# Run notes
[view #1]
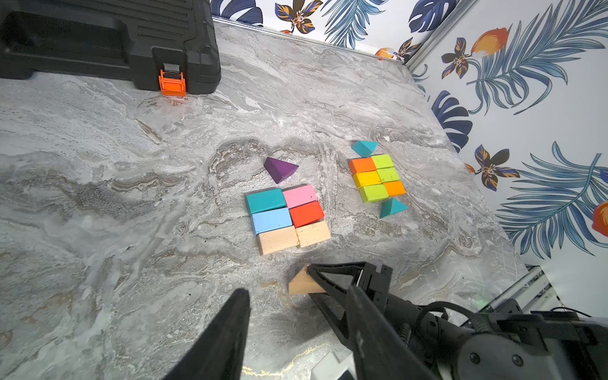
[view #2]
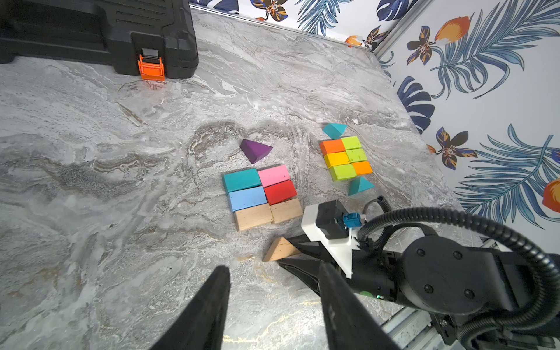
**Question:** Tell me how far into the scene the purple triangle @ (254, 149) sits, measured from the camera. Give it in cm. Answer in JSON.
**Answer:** {"answer_cm": 36.7}

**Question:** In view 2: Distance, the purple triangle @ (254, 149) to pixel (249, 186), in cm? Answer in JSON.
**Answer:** {"answer_cm": 7.0}

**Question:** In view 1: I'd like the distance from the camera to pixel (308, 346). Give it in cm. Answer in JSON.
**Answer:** {"answer_cm": 28.9}

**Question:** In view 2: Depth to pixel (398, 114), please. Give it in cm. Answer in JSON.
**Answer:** {"answer_cm": 66.0}

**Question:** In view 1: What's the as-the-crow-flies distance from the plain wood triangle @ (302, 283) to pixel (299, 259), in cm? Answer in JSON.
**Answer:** {"answer_cm": 4.1}

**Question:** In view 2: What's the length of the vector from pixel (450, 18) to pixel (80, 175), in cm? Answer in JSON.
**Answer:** {"answer_cm": 98.3}

